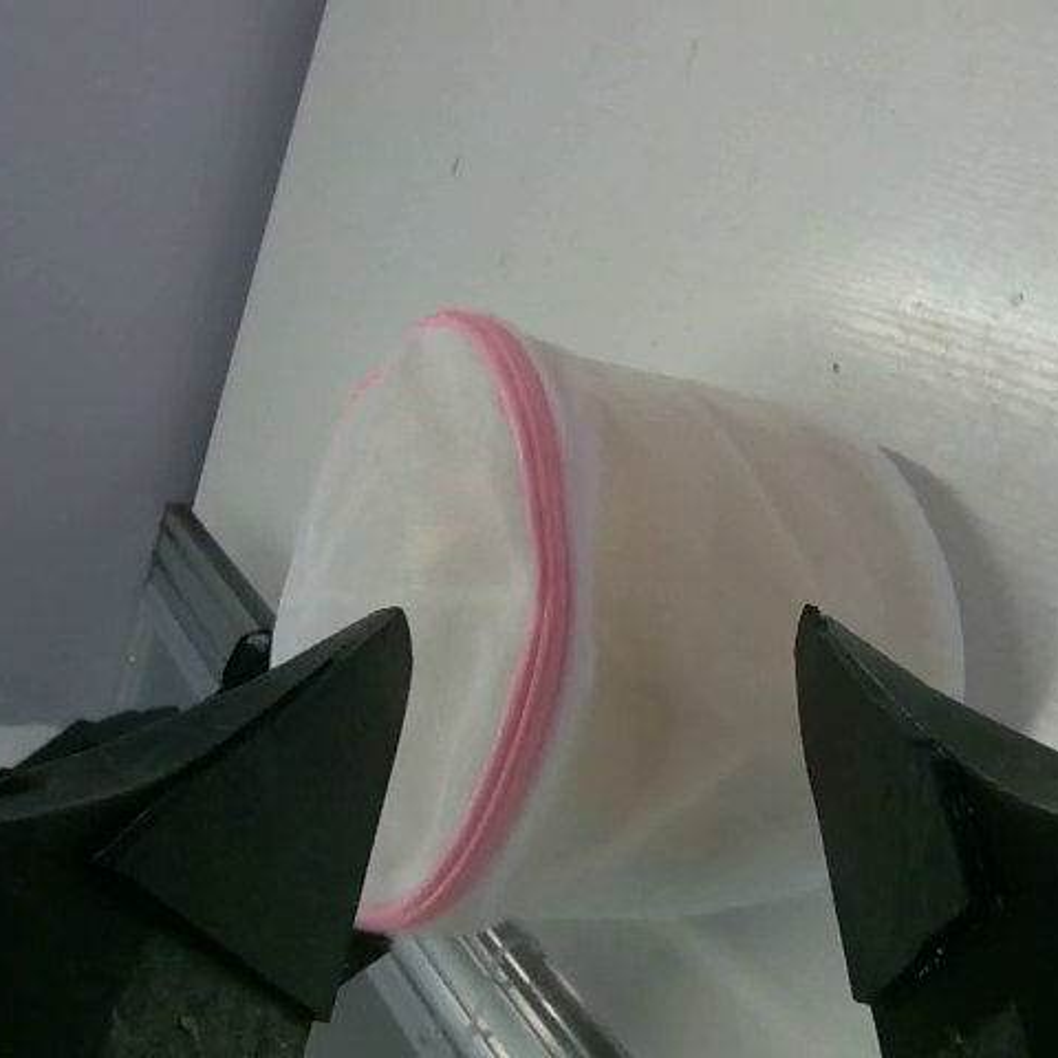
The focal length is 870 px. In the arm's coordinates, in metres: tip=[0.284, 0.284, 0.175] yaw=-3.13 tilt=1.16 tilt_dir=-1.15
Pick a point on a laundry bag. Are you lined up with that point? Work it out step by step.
Laundry bag: at (600, 541)
Where the gripper would land if lowered straight down: (979, 633)
Gap right in the picture ≈ -0.022 m
Gap up in the picture ≈ 0.018 m
Picture right, in the arm's axes = (cos(yaw), sin(yaw)) = (cos(-3.13), sin(-3.13)) = (-1.000, -0.012)
Picture up, in the arm's axes = (-sin(yaw), cos(yaw)) = (0.012, -1.000)
Move = gap right × picture right + gap up × picture up = -0.022 × (-1.000, -0.012) + 0.018 × (0.012, -1.000) = (0.022, -0.018) m
New position = tip + move = (0.284, 0.284) + (0.022, -0.018) = (0.306, 0.266) m
Length of the move = √(0.022² + (-0.018)²) = 0.028 m
Lined up (within 0.02 m)? 0.028 ≥ 0.02, so no
